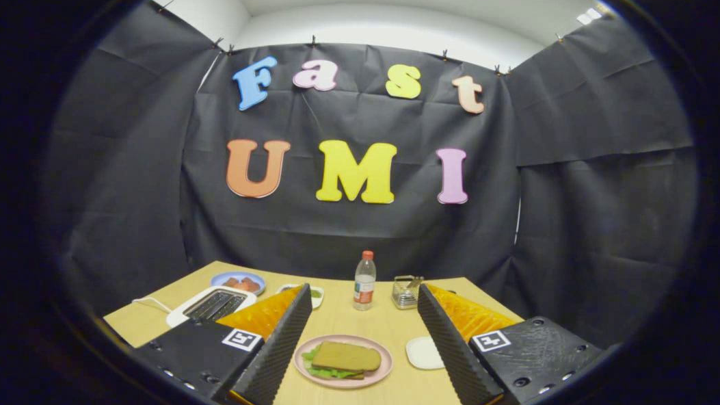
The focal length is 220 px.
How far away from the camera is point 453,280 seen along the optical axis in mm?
857

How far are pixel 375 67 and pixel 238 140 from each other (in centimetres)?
84.8

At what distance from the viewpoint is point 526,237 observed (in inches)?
34.38

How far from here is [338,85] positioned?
98.3 centimetres

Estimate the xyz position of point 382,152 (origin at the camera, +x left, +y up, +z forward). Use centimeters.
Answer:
(-10.5, 26.7, 101.1)

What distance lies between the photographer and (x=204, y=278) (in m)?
0.63

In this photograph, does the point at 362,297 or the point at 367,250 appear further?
the point at 367,250

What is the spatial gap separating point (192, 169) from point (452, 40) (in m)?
1.79

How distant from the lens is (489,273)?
1.00 meters

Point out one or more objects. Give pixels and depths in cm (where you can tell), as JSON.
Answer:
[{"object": "white toaster", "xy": [210, 305], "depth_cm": 30.4}, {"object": "small dish", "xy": [315, 295]}, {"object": "orange cap", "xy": [368, 255], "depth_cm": 62.4}, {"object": "small white tray", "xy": [424, 353], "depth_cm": 38.4}, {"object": "pink plate", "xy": [381, 370]}, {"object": "small glass holder", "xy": [405, 292]}]

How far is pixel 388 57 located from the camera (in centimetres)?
97.9

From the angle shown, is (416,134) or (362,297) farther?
(416,134)

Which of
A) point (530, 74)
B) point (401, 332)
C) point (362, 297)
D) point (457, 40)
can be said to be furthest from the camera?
point (457, 40)

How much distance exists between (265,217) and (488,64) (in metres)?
1.69

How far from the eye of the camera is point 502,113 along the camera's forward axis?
3.150 ft

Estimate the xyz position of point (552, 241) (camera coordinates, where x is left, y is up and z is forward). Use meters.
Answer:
(-0.872, -0.226, 0.700)

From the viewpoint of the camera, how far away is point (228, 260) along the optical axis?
93.2 centimetres

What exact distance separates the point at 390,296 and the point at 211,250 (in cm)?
89.4
